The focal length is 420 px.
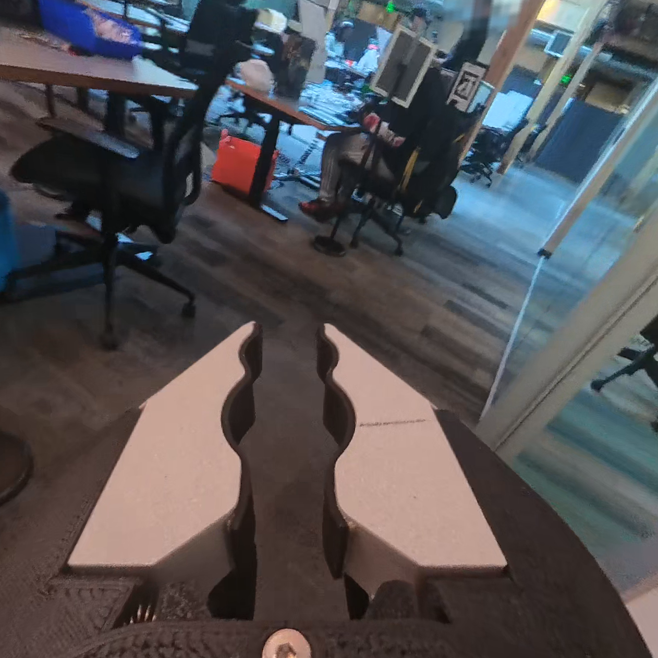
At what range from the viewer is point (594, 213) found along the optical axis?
4377 mm

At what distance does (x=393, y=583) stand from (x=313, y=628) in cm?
1.6

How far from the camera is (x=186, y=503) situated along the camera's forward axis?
69mm

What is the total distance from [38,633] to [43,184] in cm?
149.5

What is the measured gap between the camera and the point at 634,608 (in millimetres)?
342

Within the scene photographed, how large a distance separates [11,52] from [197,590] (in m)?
1.564

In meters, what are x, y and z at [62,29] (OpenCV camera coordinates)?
(-0.958, -1.050, 1.499)

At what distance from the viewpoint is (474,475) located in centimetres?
8.0

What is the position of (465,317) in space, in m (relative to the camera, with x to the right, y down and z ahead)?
(0.824, -0.050, 2.746)

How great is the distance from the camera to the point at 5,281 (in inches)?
54.96

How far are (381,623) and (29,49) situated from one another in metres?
1.712

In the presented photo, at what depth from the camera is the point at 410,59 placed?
2.417m

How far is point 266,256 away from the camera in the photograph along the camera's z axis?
97.14 inches

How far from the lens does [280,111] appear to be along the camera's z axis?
8.664 ft

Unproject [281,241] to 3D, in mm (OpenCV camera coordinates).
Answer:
(-327, -536, 2704)

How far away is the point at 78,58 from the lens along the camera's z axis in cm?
136.1

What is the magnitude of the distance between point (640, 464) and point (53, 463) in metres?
2.425
